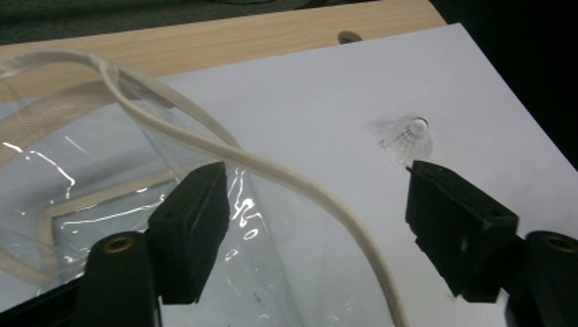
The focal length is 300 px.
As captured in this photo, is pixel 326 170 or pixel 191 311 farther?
pixel 326 170

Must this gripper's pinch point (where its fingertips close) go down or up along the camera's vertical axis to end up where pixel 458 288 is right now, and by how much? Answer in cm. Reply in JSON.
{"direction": "down", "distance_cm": 2.5}

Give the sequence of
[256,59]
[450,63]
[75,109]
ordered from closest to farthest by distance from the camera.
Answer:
1. [75,109]
2. [256,59]
3. [450,63]

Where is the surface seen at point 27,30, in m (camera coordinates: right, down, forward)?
(-0.947, -0.481, 1.064)

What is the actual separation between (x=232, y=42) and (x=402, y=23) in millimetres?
339

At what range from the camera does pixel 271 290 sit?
306 millimetres

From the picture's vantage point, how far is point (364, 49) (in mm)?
484

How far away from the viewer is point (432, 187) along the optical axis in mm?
85

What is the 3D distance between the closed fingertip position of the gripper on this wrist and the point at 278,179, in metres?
0.051

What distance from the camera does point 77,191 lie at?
29.8 cm

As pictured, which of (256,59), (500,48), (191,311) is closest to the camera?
(191,311)

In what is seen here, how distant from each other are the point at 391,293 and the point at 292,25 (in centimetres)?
46.5

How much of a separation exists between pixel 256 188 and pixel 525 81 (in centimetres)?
57.1

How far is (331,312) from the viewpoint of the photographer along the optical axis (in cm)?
31.4

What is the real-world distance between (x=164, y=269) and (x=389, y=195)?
1.175ft

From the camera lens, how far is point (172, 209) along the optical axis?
0.071 m

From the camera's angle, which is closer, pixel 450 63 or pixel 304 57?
pixel 304 57

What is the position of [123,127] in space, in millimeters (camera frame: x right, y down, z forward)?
(-190, -41, 337)

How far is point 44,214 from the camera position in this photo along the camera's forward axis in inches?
11.03

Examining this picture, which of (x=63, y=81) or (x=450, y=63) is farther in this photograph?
(x=450, y=63)

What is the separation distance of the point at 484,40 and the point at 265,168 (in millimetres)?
678

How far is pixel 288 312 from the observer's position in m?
0.302

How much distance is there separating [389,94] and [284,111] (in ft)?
0.579

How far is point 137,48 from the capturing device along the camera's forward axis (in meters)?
0.402

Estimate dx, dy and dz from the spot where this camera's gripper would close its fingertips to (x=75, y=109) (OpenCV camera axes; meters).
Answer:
(-0.173, -0.049, 0.111)

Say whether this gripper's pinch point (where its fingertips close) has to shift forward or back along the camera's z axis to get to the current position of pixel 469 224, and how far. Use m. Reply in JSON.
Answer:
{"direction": "back", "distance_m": 0.042}

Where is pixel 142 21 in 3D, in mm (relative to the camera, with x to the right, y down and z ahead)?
(-600, -581, 1197)
